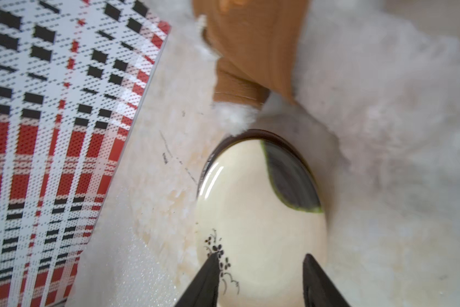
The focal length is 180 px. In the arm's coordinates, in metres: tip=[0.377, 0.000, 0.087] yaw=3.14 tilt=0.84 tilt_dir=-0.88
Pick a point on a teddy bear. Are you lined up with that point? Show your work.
Teddy bear: at (390, 113)
Where the gripper would land, going straight down: (306, 238)
Gap right in the picture ≈ 0.062 m
Gap up in the picture ≈ 0.068 m
Picture right, in the arm's axes = (cos(yaw), sin(yaw)) = (cos(3.14), sin(3.14)) = (-1.000, 0.002)
Picture up, in the arm's axes = (-sin(yaw), cos(yaw)) = (-0.002, -1.000)
Move = gap right × picture right + gap up × picture up = 0.062 × (-1.000, 0.002) + 0.068 × (-0.002, -1.000) = (-0.062, -0.068) m
New position = tip + move = (0.377, 0.000) + (-0.062, -0.068) = (0.315, -0.068) m
Distance to move = √((-0.062)² + (-0.068)²) = 0.092 m
Lined up (within 0.02 m)? 0.092 ≥ 0.02, so no
